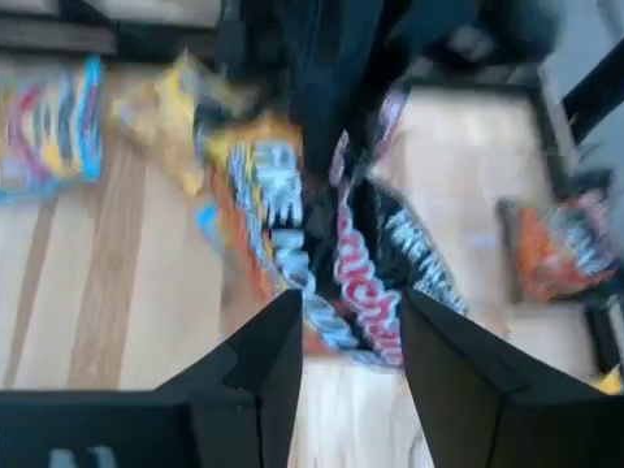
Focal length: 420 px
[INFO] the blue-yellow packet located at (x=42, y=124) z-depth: 413 mm
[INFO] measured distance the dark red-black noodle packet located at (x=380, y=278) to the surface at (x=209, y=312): 287 mm
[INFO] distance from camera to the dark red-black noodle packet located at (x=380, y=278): 170 mm
